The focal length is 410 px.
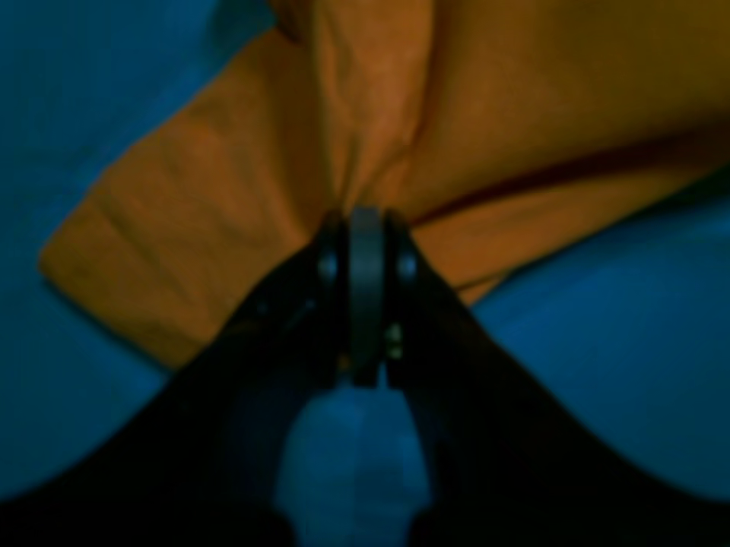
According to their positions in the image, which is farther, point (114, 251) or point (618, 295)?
point (114, 251)

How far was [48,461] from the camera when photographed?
0.22 m

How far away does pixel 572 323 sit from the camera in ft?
0.48

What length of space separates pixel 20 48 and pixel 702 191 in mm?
267

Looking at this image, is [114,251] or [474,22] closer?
[474,22]

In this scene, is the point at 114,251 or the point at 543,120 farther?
the point at 114,251

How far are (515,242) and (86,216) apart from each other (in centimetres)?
17.9

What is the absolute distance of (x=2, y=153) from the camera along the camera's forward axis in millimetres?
185

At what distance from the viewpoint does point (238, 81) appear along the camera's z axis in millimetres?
157

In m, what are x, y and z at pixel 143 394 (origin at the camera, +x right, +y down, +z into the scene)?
(-0.105, 0.058, 0.194)

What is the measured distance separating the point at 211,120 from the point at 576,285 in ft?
0.49

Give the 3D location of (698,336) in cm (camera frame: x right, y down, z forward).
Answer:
(11.3, 2.2, 14.0)

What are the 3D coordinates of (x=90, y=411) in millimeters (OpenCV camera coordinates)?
(-137, 69, 204)

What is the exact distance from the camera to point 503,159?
12.8 centimetres

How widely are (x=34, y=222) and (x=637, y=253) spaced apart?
0.820ft

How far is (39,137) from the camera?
0.590 ft

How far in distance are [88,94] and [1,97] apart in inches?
1.84

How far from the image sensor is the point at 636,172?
0.13 meters

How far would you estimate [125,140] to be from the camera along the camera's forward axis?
17.1cm

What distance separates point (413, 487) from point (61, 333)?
18.0 centimetres

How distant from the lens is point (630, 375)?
147 mm
